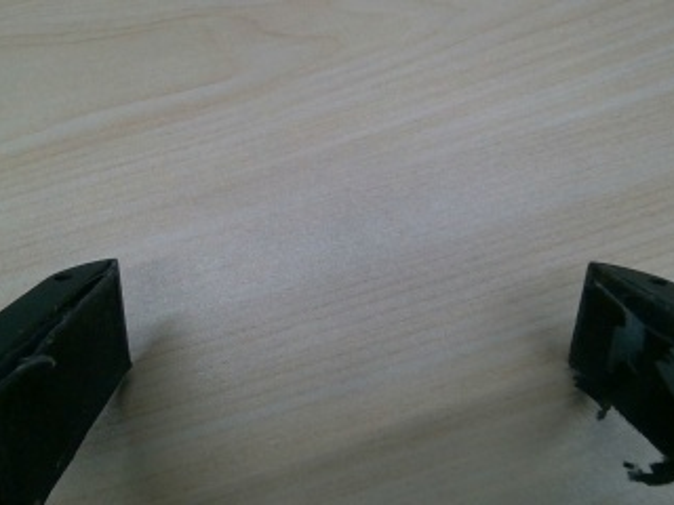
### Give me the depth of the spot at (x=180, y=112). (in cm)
12.8 cm

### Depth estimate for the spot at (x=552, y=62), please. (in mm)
138 mm

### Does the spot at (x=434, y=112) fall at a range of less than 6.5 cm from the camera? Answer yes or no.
No

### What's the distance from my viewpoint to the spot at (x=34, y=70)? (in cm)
13.2 cm

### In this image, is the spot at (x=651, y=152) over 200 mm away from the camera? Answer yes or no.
No

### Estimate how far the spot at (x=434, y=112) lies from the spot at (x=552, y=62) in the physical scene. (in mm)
40 mm

